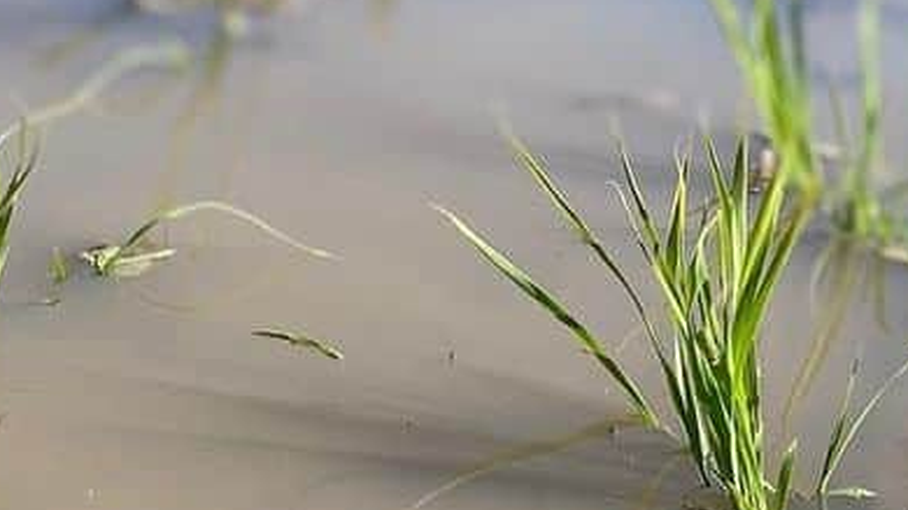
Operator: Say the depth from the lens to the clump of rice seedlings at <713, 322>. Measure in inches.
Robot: 34.3in.
